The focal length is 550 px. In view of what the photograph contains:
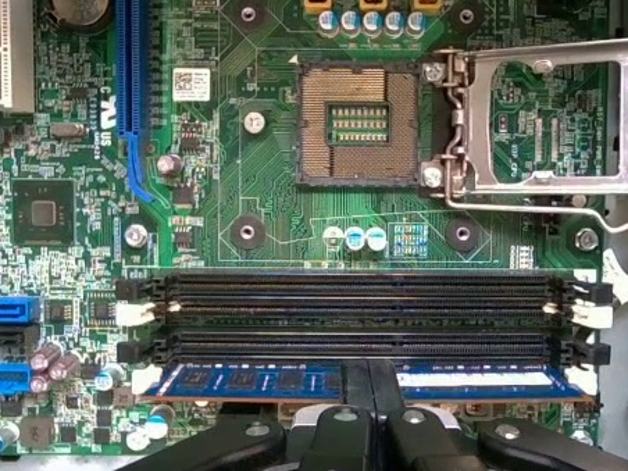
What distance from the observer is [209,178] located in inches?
7.55

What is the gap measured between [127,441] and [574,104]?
197 millimetres

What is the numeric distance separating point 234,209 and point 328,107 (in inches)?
1.89

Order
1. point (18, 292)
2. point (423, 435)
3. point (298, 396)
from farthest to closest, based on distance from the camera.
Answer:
point (18, 292), point (298, 396), point (423, 435)

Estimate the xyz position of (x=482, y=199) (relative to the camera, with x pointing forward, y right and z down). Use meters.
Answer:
(0.187, 0.058, -0.013)

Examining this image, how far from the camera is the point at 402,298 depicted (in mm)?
189

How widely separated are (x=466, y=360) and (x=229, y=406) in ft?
0.263

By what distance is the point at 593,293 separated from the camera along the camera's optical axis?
17.4 cm

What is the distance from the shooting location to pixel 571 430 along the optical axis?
197 mm

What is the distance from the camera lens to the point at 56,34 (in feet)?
0.621

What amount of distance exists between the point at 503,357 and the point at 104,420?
14.2 centimetres

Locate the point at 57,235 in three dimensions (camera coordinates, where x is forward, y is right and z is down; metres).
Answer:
(0.195, -0.090, 0.000)

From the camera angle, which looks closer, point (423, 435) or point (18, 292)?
point (423, 435)

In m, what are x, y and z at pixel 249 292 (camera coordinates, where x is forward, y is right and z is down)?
(0.190, -0.022, 0.019)

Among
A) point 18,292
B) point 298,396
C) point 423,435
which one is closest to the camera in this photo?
point 423,435

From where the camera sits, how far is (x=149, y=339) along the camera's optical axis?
7.28 inches

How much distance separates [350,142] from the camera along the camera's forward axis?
0.188 metres

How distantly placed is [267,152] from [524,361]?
0.113 meters

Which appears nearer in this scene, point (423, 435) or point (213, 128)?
point (423, 435)

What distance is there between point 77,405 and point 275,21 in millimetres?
153

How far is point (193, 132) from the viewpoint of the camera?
19.1 cm

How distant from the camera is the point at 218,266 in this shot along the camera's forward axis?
0.194 m

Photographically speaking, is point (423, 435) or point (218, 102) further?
point (218, 102)
